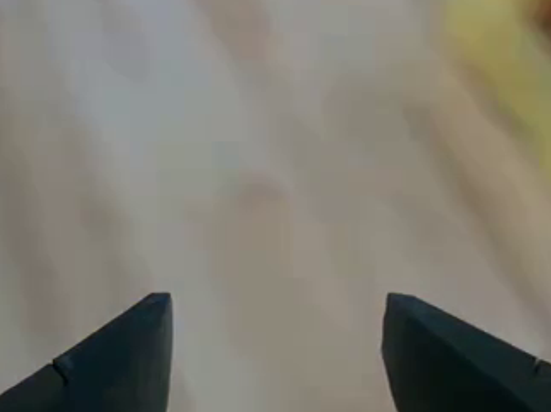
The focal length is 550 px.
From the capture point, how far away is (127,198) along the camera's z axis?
1.096 ft

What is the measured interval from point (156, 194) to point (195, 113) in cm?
6.0

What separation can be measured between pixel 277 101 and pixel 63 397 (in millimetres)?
302

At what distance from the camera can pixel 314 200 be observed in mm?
323

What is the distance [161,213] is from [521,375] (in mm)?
275

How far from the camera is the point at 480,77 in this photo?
343 mm

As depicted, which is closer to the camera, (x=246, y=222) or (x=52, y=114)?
(x=246, y=222)

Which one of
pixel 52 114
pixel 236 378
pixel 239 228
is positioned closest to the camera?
pixel 236 378

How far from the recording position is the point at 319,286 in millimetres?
303

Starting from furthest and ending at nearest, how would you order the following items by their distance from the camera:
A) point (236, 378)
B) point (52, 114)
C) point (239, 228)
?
point (52, 114) > point (239, 228) > point (236, 378)

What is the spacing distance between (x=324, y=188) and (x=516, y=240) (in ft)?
0.35

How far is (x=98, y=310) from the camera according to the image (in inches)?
12.14

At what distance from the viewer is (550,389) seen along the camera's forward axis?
2.72 inches

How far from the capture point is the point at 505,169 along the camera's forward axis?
319 mm

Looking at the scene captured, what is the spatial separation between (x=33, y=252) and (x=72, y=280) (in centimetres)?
3.3

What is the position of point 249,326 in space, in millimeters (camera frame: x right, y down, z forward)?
(-14, 65, 298)

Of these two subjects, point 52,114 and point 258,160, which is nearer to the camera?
point 258,160

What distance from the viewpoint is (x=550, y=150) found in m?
0.32

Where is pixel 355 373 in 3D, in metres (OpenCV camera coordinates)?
(0.041, 0.086, 0.284)

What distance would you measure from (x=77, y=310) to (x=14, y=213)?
0.08 m

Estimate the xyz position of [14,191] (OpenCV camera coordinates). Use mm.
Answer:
(-166, -9, 343)

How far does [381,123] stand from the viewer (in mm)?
338
